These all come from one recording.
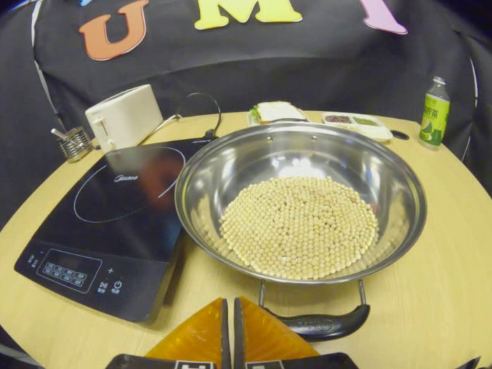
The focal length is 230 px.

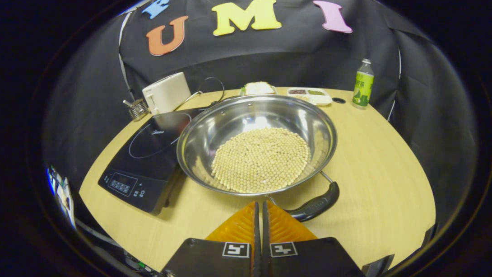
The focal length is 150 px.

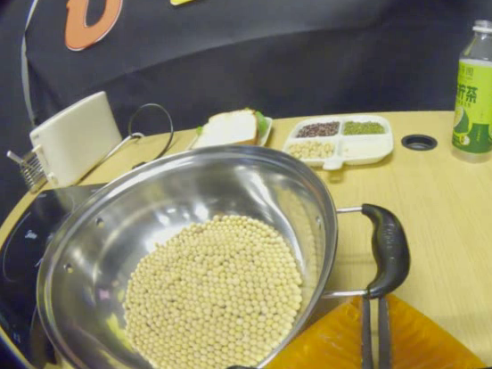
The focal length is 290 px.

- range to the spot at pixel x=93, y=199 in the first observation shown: 28.9 cm
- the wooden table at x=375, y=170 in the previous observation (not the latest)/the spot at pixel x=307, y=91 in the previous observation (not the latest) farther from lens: the spot at pixel x=307, y=91 in the previous observation (not the latest)
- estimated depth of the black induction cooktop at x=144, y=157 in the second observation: 26.4 cm
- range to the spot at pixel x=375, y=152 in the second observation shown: 23.2 cm
